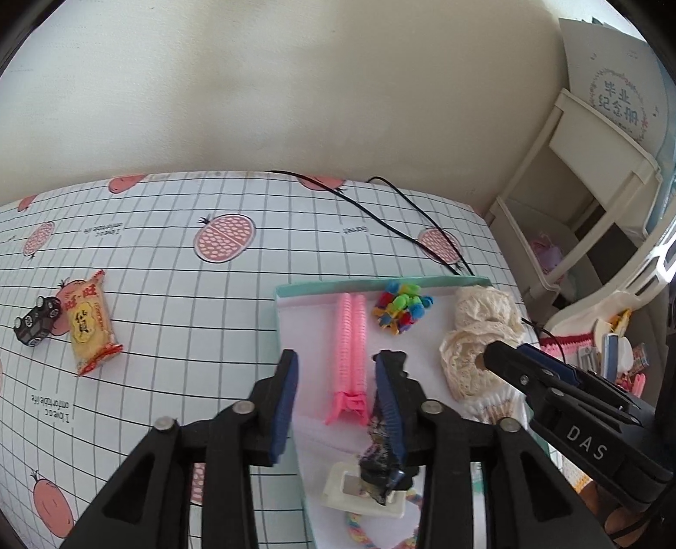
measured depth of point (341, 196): 13 inches
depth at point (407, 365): 9 inches
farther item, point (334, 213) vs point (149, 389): point (334, 213)
